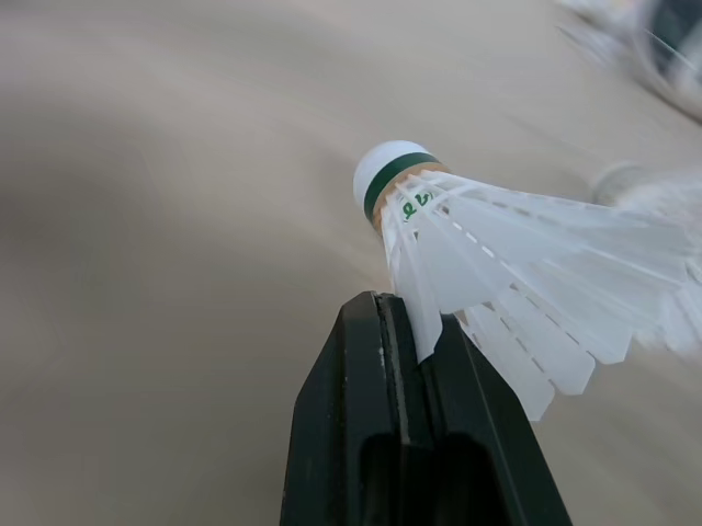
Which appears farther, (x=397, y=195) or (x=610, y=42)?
(x=610, y=42)

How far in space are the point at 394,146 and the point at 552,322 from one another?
0.07 m

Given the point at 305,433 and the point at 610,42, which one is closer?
the point at 305,433

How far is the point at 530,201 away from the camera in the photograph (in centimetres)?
10.4

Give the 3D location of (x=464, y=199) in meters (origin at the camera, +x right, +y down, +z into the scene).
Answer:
(0.027, -0.017, 0.105)

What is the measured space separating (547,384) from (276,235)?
0.288 ft

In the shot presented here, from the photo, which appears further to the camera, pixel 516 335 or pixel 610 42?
pixel 610 42

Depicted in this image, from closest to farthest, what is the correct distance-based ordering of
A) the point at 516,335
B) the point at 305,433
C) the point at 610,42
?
the point at 305,433 → the point at 516,335 → the point at 610,42

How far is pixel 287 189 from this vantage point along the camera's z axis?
152mm

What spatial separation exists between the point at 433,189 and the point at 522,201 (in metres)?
0.02

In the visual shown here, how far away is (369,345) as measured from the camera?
6.7cm

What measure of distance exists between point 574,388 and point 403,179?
0.07 metres

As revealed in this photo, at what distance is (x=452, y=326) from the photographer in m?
0.07

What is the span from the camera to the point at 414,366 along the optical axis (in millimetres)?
66

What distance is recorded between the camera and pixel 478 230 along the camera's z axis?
10.3 centimetres

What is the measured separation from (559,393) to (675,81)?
34.5 cm

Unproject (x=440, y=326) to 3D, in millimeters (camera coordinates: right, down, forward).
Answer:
(14, 10, 72)

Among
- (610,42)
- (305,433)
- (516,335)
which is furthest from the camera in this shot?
(610,42)

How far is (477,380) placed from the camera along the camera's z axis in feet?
0.21

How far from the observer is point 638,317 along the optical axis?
115mm

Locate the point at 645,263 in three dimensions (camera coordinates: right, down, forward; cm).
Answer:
(7.9, -0.1, 11.6)

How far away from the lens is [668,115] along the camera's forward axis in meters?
0.35
